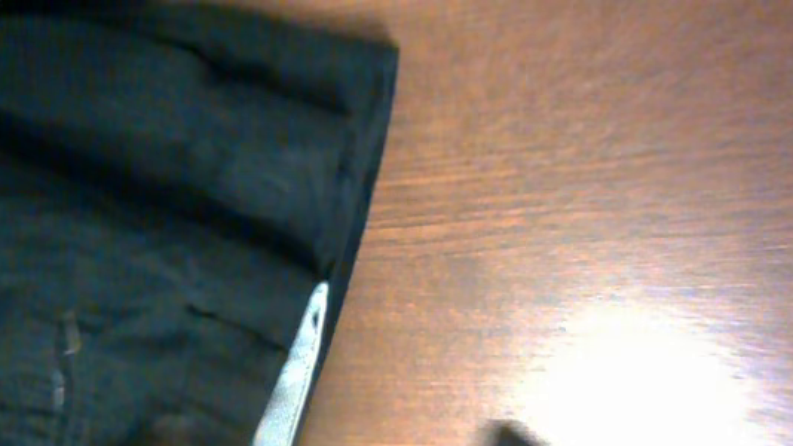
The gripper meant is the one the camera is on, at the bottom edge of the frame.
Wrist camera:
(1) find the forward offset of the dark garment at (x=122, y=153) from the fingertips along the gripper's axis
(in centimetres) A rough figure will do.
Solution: 16 centimetres
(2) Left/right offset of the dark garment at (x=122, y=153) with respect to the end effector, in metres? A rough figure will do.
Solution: 0.10 metres to the left
